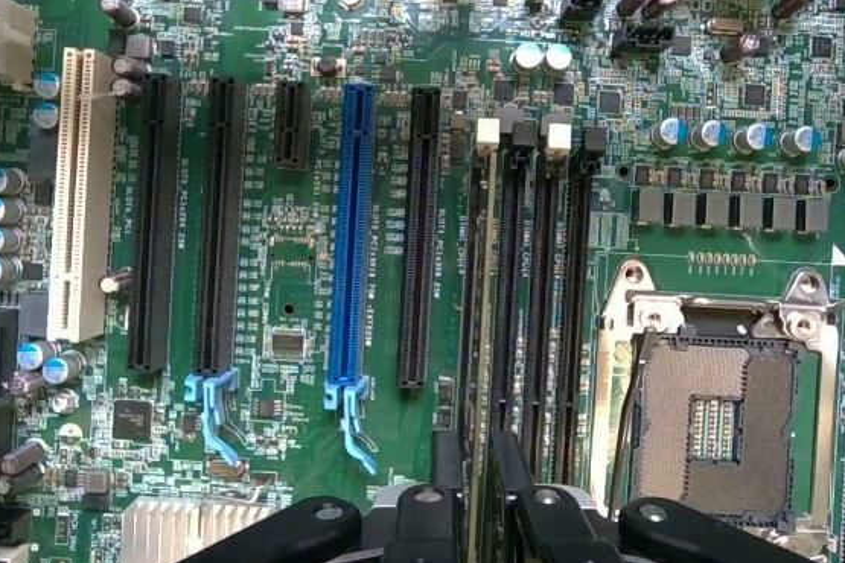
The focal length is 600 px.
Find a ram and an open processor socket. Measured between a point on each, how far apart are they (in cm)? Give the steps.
Ram: pixel (480, 311), depth: about 17.7 cm
Open processor socket: pixel (716, 423), depth: about 18.7 cm
Gap in the image plane: about 8.4 cm
Depth gap = 18.7 - 17.7 = 1.0 cm
Total distance = sqrt(gap in the image plane^2 + depth gap^2) = sqrt(8.4^2 + 1.0^2) = 8.5 cm
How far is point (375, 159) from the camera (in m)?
0.188
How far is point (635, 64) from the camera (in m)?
0.190
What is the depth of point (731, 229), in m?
0.189
